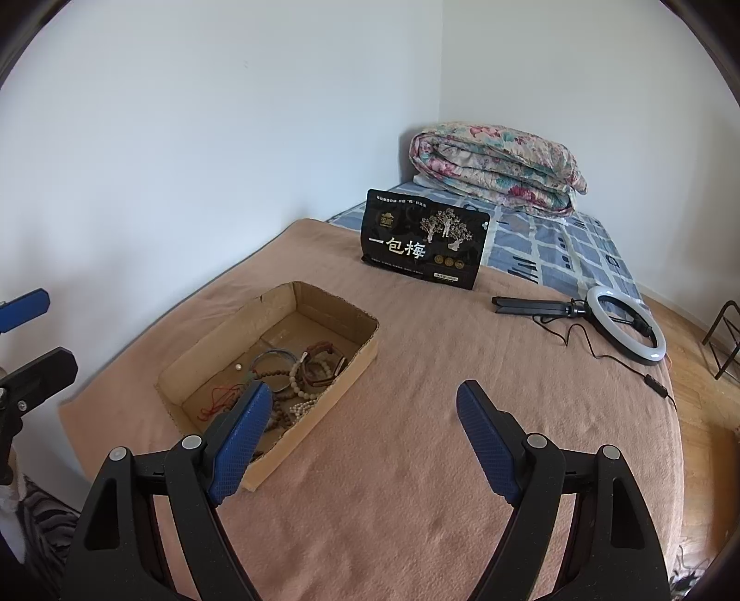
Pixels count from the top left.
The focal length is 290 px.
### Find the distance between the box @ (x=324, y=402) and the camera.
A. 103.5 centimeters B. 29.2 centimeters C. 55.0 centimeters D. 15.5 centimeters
B

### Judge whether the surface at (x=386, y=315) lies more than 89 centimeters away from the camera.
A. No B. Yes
A

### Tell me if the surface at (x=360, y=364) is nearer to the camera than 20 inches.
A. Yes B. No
A

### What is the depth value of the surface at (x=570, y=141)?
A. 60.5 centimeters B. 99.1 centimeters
B

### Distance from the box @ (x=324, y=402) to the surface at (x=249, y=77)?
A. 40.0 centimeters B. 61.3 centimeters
B

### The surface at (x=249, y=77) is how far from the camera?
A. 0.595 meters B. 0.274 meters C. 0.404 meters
C

